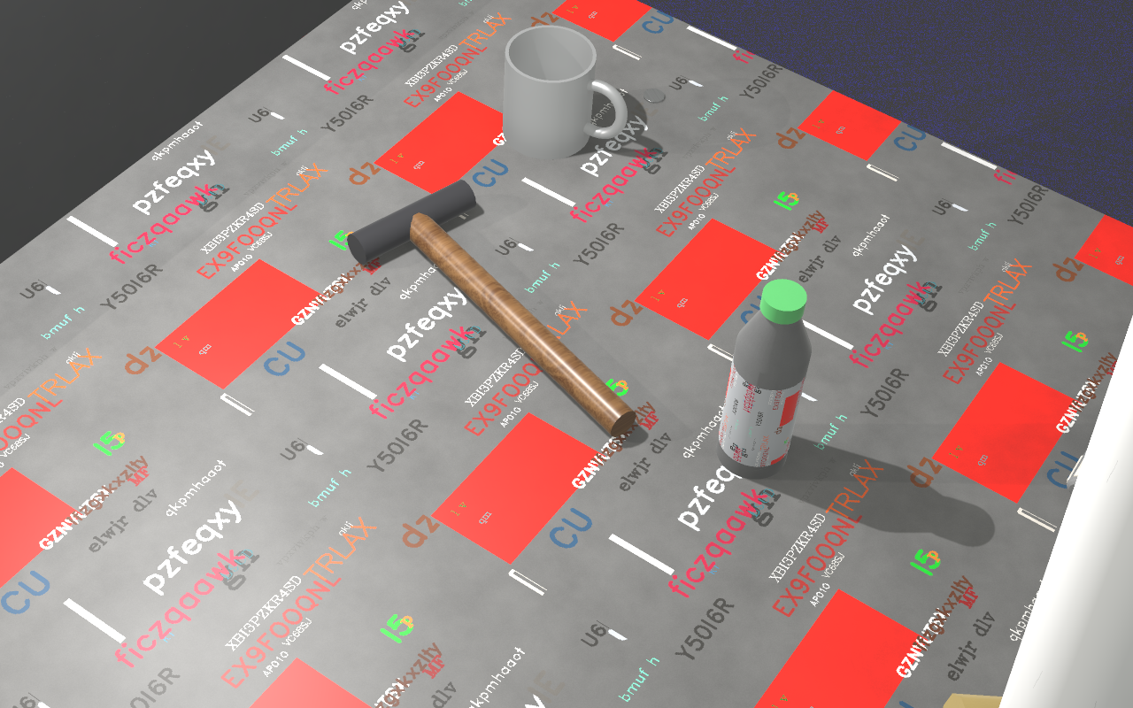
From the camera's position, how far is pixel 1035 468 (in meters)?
1.296

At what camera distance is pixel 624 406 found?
1282 millimetres

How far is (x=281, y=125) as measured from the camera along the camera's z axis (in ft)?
4.943

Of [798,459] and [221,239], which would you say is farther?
[221,239]

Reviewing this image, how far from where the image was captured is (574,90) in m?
1.447

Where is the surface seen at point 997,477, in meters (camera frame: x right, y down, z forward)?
(0.319, 0.092, 1.288)

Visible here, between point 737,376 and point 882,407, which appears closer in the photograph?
point 737,376

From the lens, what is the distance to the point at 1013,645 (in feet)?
3.906

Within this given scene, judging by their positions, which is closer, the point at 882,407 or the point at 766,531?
the point at 766,531

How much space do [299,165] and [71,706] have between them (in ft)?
1.745

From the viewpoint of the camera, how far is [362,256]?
1.389m

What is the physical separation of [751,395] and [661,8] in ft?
5.406

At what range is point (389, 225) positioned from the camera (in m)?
1.394

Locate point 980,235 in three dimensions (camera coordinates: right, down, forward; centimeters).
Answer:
(34.8, -9.9, 146.1)

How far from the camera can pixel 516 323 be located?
4.377ft

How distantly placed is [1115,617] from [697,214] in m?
0.727

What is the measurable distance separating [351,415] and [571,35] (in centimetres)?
40.4
